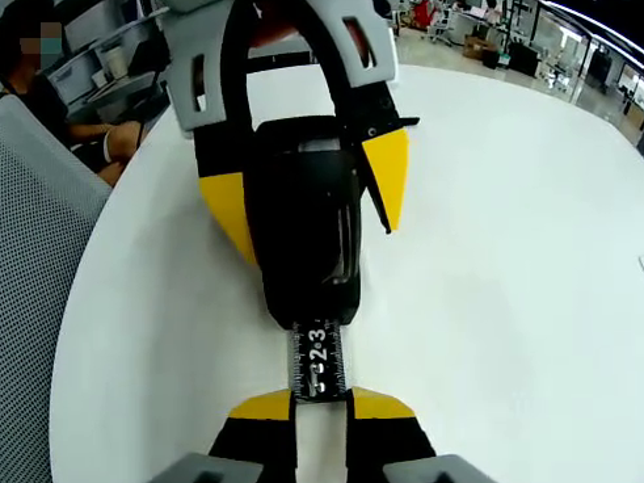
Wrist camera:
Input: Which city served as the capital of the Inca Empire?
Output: Cusco served as the capital of the Inca Empire.
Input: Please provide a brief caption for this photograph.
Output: Grippers handling a tape measure above a white table
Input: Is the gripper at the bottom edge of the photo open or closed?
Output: The gripper at the bottom edge is partly open, with a narrow gap between its fingers.
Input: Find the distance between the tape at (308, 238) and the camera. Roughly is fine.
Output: 10 cm
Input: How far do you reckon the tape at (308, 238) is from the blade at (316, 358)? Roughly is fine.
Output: 5 cm
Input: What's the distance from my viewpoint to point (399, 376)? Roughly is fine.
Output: 12 cm
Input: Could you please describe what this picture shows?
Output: A gripper with yellow-tipped black fingers holds a black tape measure above a white table, while the fingers of another gripper are at the end of its extended, numbered blade and an office-like space is visible in the background.
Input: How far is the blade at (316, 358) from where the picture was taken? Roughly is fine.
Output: 12 cm
